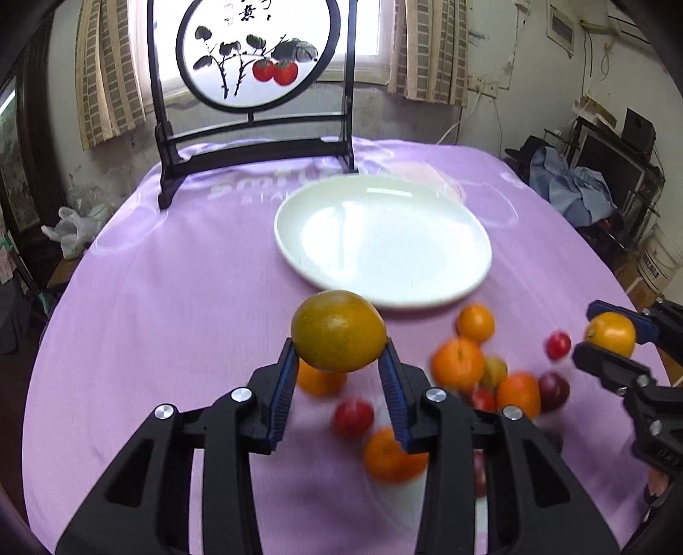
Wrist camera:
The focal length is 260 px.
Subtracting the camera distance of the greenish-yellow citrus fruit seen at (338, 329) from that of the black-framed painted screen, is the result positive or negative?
positive
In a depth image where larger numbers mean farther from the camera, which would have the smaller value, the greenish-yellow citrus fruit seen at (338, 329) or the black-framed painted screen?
the greenish-yellow citrus fruit
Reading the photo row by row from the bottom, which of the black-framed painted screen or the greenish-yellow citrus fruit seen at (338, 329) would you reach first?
the greenish-yellow citrus fruit
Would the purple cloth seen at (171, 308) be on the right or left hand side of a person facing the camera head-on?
right
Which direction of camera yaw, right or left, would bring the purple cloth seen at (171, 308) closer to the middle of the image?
left
